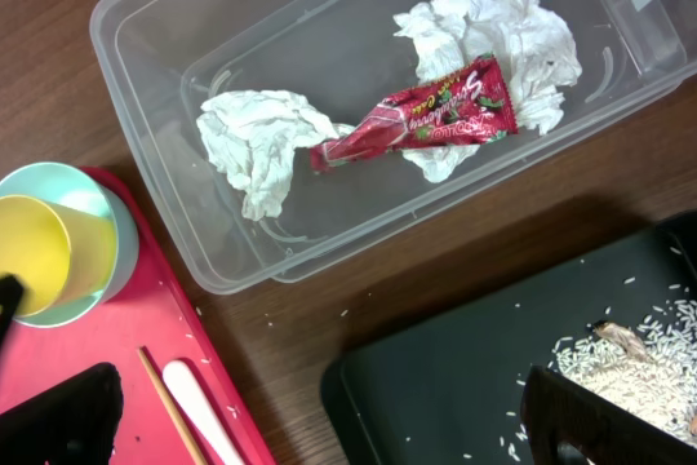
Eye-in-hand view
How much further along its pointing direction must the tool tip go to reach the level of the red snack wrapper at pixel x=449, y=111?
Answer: 20.7 centimetres.
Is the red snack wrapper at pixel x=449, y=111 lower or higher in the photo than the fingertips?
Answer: Higher.
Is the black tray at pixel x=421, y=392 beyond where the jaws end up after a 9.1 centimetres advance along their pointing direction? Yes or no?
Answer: Yes.
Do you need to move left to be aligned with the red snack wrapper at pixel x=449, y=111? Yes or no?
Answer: No.
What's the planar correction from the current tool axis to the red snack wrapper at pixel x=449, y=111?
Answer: 8.2 centimetres right / 2.9 centimetres up.
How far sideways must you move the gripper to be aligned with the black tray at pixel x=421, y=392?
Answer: 7.0 centimetres right.
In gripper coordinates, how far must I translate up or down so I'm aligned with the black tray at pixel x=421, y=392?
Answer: 15.7 centimetres down.
